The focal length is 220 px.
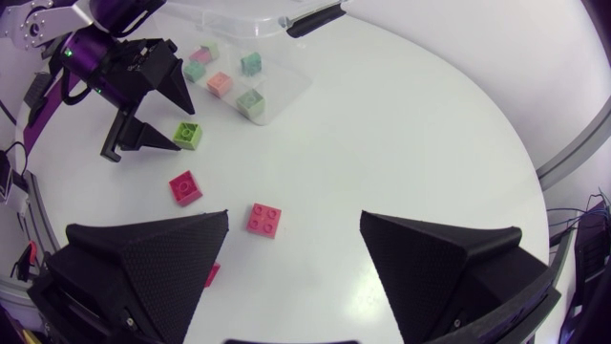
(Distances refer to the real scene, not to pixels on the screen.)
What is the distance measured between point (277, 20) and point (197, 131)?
0.619 ft

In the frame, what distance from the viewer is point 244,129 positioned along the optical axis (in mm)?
306

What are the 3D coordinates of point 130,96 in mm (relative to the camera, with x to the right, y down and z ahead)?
(-171, -67, 168)

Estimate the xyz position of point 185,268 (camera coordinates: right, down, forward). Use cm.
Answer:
(-3.8, 3.7, 6.1)

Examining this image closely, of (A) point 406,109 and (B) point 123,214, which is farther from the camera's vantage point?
(A) point 406,109

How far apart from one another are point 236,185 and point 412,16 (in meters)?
0.623

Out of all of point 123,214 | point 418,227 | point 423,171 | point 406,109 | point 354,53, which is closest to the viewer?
point 418,227

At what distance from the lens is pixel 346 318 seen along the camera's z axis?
195 mm

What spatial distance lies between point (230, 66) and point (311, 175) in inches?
6.66

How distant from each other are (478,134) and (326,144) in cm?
36.4

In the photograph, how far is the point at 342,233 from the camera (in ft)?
0.805

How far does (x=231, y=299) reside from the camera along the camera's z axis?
19.9 centimetres

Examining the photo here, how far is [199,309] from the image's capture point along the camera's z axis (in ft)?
0.614

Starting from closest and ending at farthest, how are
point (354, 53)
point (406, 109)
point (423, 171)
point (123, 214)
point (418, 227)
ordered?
point (418, 227) → point (123, 214) → point (423, 171) → point (406, 109) → point (354, 53)

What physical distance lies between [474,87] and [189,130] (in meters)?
0.703

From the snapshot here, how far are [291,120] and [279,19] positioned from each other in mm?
177

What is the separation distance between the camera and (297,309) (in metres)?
0.199

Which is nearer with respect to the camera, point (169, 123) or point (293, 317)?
point (293, 317)

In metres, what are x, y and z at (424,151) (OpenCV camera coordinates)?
(0.208, -0.016, 0.312)

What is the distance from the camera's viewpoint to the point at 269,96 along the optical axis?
34.0 centimetres

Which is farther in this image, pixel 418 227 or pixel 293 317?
pixel 293 317

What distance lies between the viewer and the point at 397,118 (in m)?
0.340

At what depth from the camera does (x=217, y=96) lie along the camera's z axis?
33.3 centimetres
